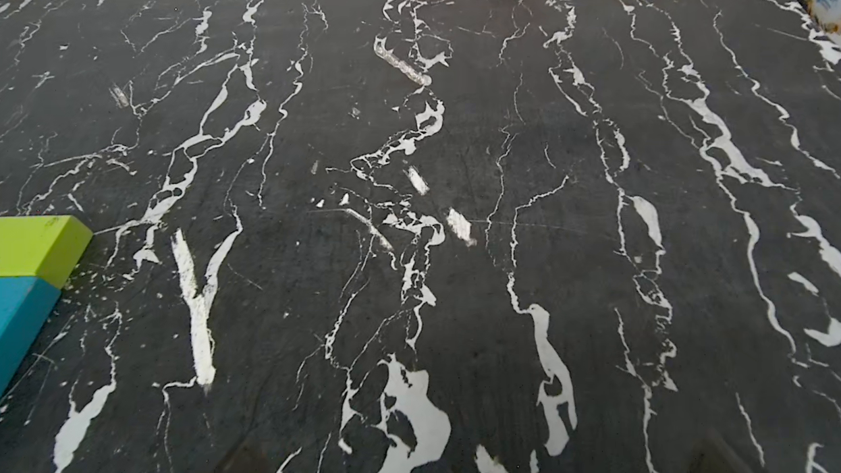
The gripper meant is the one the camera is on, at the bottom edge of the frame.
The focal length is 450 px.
quick check: the light-blue block left or right of the tool tip
a. right b. left
b
how far do I still have to push forward to be even with the light-blue block
a. 12.0 centimetres b. 7.8 centimetres
b
